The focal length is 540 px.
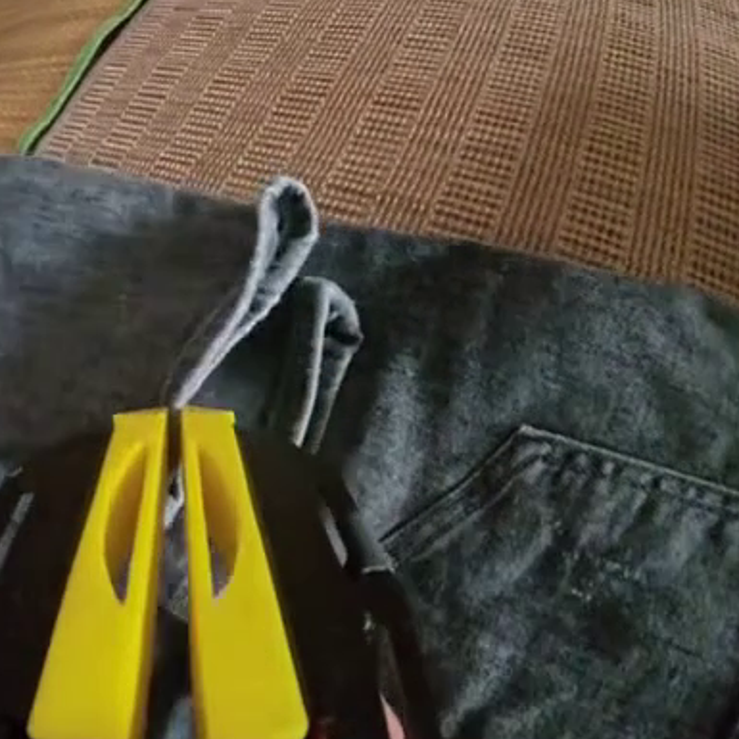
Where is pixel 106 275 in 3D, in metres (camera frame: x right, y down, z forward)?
(-0.218, -0.085, 0.421)

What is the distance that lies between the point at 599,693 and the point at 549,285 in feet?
0.751

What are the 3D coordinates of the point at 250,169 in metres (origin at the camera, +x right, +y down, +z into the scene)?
(-0.098, -0.180, 0.467)

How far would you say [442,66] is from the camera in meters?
0.473

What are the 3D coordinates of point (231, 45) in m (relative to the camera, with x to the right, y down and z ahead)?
(-0.129, -0.369, 0.549)

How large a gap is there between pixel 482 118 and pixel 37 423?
449 millimetres

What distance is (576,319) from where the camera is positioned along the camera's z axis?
0.326 meters

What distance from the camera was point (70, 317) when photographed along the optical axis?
41.3 centimetres

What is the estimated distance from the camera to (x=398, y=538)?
309 mm

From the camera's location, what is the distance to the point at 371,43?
503mm

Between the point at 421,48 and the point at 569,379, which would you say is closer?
the point at 569,379

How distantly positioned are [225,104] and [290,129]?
0.092 m

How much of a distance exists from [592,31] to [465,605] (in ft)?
1.640

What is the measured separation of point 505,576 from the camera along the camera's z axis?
0.286 metres

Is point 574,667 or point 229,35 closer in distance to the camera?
point 574,667

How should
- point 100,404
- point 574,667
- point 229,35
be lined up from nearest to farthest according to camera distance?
1. point 574,667
2. point 100,404
3. point 229,35

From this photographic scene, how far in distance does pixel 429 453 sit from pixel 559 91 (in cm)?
33.5

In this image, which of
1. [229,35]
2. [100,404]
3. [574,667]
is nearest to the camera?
[574,667]

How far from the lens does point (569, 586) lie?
279mm

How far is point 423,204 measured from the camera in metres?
0.423

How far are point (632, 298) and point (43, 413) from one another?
432 mm

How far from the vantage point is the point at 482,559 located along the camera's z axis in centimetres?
29.4

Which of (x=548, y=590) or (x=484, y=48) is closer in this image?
(x=548, y=590)
